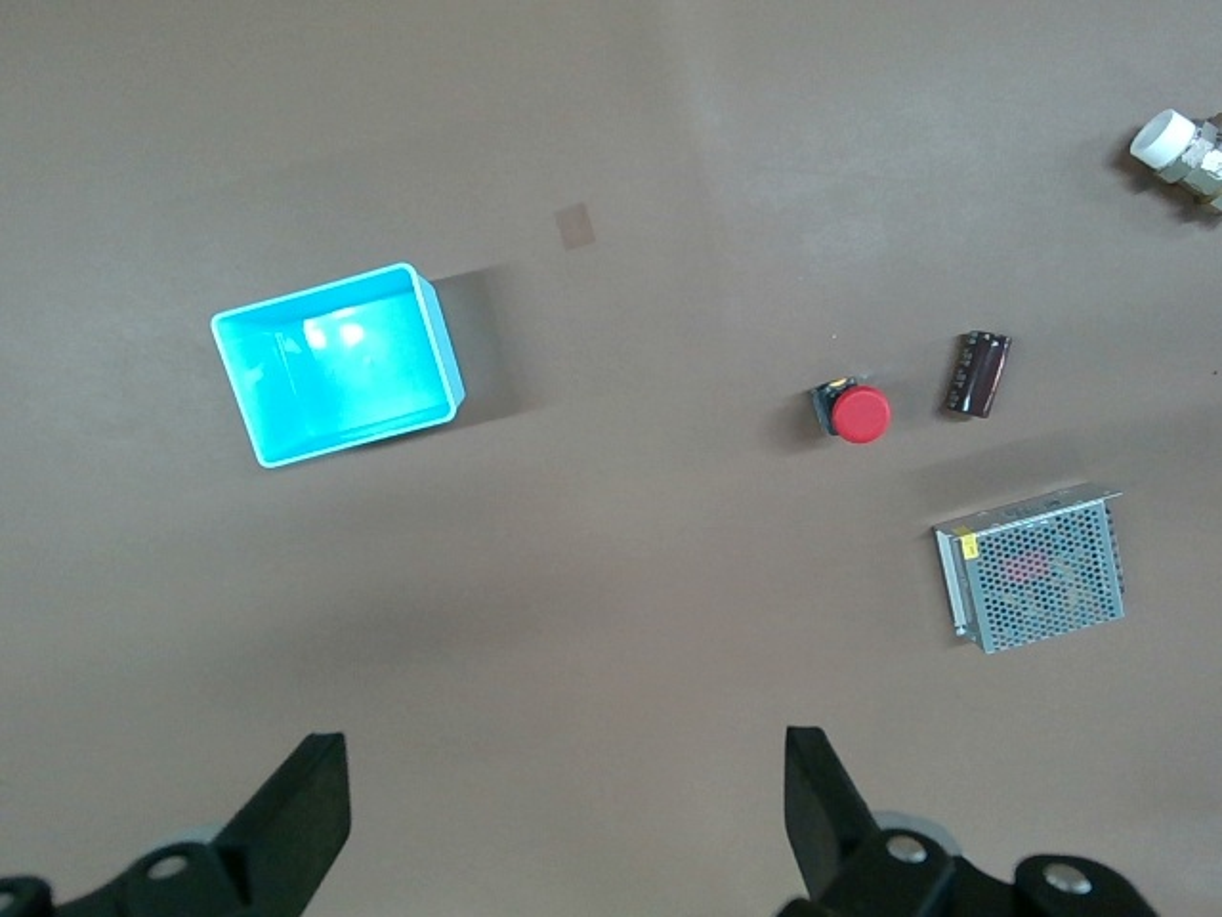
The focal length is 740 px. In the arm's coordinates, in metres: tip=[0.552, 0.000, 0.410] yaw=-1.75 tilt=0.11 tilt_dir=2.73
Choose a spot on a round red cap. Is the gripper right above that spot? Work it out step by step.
Round red cap: pixel (863, 409)
Going straight down, the gripper lands at: (616, 442)
Offset right in the image ≈ 0.168 m
Offset up in the image ≈ 0.030 m
Image right, in the arm's axes = (cos(yaw), sin(yaw)) = (cos(-1.75), sin(-1.75)) = (-0.178, -0.984)
Image up, in the arm's axes = (-sin(yaw), cos(yaw)) = (0.984, -0.178)
Move = offset right × image right + offset up × image up = 0.168 × (-0.178, -0.984) + 0.030 × (0.984, -0.178) = (0.000, -0.171) m
Target = tip + move = (0.552, 0.000) + (0.000, -0.171) = (0.552, -0.171) m
Distance to move = √(0.000² + (-0.171)²) = 0.171 m
Lined up (within 0.02 m)? 0.171 ≥ 0.02, so no
